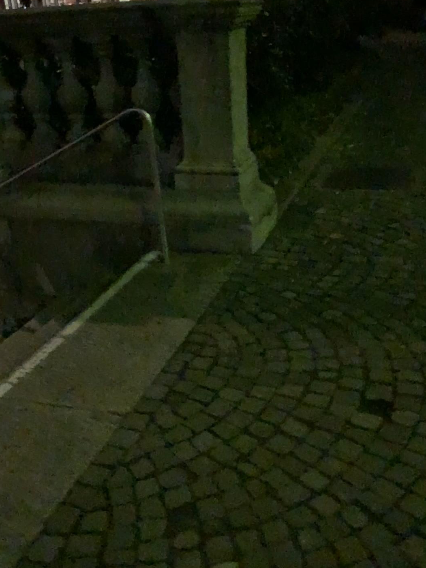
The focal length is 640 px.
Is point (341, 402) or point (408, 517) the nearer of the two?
point (408, 517)

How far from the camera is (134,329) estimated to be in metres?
3.14

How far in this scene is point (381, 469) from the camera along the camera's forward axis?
210cm

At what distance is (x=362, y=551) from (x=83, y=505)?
0.87 m

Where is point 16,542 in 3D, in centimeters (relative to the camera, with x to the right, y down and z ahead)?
(-59, 77, 193)

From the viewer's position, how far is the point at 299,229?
4.31 m

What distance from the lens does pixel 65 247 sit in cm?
438

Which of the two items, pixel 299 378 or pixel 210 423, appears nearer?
pixel 210 423

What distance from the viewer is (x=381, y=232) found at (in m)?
4.13

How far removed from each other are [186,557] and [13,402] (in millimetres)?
1126

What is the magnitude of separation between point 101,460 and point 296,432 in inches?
27.5

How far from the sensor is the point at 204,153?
12.9 ft

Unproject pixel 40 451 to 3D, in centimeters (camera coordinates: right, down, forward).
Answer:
(-62, 60, 232)

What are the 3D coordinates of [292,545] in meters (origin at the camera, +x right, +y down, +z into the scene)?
(0.23, 0.75, 1.84)

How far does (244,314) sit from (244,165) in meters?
1.12

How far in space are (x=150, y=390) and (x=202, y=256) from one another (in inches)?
57.5

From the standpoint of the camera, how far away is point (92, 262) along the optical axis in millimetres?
4329

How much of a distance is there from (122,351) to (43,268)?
176cm

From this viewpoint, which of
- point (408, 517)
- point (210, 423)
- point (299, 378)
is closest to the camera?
point (408, 517)

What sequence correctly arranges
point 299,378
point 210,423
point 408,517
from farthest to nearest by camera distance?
point 299,378 → point 210,423 → point 408,517

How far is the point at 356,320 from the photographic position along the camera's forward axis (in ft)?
10.1

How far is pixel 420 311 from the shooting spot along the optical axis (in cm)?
309
